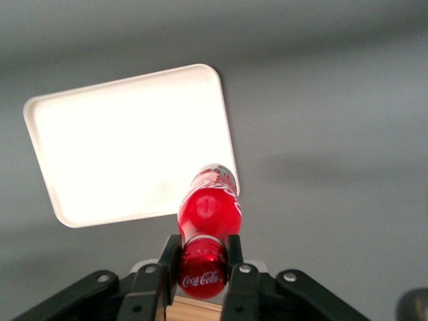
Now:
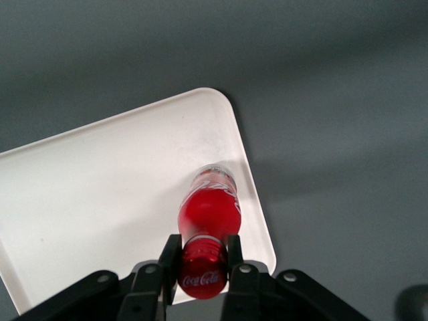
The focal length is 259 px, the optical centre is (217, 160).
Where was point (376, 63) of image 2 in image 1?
[319, 62]
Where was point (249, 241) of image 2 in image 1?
hidden
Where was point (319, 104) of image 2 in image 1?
[279, 86]
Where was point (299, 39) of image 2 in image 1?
[269, 39]
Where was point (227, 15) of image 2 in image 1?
[223, 17]
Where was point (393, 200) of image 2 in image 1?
[323, 159]
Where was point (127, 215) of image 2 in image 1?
[138, 148]
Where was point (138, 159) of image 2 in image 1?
[151, 109]
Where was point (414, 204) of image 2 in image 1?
[336, 164]
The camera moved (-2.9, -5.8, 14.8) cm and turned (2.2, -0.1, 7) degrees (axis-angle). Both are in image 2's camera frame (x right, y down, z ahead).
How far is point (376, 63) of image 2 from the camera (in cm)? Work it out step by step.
In image 1: (319, 62)
Lens distortion: small
Without the rotation = (319, 62) rotated by (-2.2, 0.1, -7) degrees = (306, 62)
Parallax in x = 306 - 376 = -70 px
Pixels from centre = 306 - 217 = 89 px
Depth = (focal length × move right - pixels from centre × move ahead) / parallax = (259 × (-2.9) - 89 × 14.8) / (-70) = (-751.1 - 1317.2) / (-70) = -2068.3 / (-70) = 29.5 cm
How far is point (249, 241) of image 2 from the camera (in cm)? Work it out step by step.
In image 1: hidden, so can't triangulate
Depth ≈ 33.9 cm
